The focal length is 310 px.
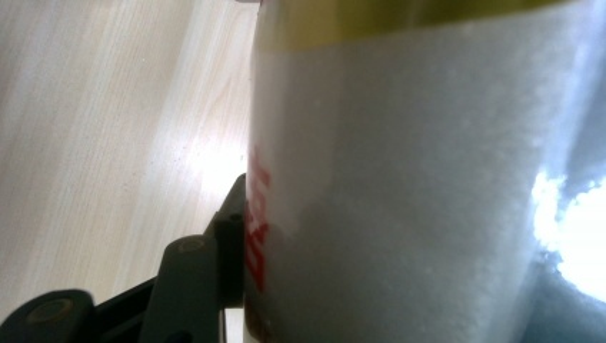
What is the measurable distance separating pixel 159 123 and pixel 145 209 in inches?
2.38

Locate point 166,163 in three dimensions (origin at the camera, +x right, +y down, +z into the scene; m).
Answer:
(-0.100, -0.006, 0.229)

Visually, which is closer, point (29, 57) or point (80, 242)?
point (29, 57)

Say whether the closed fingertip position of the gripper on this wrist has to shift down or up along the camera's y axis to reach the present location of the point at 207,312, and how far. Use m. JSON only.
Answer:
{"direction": "down", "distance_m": 0.020}

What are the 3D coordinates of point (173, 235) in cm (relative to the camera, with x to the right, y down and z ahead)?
(-10.6, 5.2, 25.5)

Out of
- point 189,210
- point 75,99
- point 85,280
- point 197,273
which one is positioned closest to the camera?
point 197,273

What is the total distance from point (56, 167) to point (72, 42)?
0.199 ft

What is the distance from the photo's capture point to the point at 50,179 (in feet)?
0.49

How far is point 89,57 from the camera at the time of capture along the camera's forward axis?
155 mm

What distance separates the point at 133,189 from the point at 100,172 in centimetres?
3.0

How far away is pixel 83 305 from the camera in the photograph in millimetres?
61

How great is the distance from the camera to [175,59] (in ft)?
0.71

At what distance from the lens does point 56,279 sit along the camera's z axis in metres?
0.16

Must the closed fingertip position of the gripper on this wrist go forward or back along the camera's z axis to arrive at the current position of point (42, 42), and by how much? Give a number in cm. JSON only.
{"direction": "forward", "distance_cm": 2.2}

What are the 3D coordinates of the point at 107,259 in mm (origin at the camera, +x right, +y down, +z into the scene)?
(-121, 55, 192)

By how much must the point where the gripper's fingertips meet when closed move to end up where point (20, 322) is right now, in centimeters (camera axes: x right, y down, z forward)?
(-6.0, 2.1, -5.7)

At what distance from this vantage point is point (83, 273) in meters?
0.18

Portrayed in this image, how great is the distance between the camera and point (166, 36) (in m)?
0.20

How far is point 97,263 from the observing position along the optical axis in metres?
0.19

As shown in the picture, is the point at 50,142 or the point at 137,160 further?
the point at 137,160

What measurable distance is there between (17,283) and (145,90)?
0.12 metres

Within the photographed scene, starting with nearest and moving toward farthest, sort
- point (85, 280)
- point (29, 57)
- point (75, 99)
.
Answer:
point (29, 57), point (75, 99), point (85, 280)

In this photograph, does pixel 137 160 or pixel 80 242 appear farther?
pixel 137 160

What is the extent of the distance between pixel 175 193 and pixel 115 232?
0.06 metres

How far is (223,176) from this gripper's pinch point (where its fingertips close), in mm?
225

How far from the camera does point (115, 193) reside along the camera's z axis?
0.616 feet

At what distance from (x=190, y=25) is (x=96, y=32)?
8.1 cm
